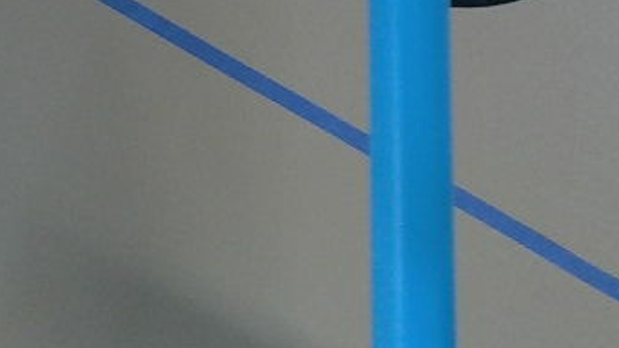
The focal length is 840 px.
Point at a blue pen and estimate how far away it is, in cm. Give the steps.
Pixel: (411, 133)
Opposite edges: (372, 172), (451, 170)
Size in the image = sqrt((451 - 372)^2 + (172 - 170)^2) = 79 px
Physical size: about 1.4 cm
Depth = focal length * physical size / size in the image = 840 * 1.4 / 79 = 14.9 cm
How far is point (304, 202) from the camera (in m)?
0.403
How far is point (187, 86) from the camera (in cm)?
38.9
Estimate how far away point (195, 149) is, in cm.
40.6
